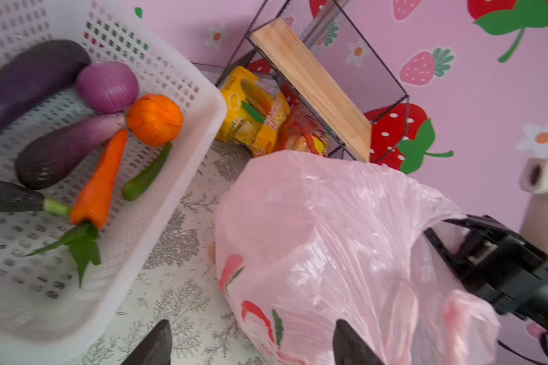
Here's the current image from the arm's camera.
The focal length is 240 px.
Query: I'd like to know the width of the onion. (in millimetres)
Result: 70 millimeters
Query: Depth reading at the carrot at column 91, row 207? (in millimetres)
Result: 259 millimeters
